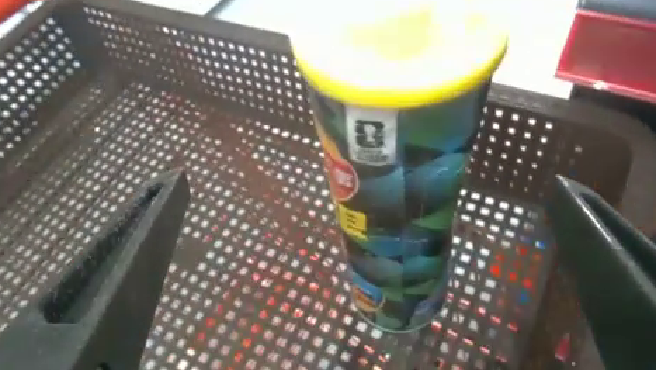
(1) How far back from the lens is the can at 401,183? I need it in mm. Leave out the unit.
Solution: 165
(2) How far back from the lens is pixel 642,94? I need it in mm. Leave out the unit.
Solution: 275
(3) How far back from the lens is pixel 214,200? I need it in mm. Leave out the unit.
Solution: 382
(4) How far back from the lens is pixel 653,303? I need it in mm. Leave out the unit.
Solution: 84
(5) How far back from the lens is pixel 333,114? I need it in mm. Leave out the unit.
Solution: 147
(6) How far back from the lens is pixel 232,303? I need it in mm. Leave out the unit.
Solution: 329
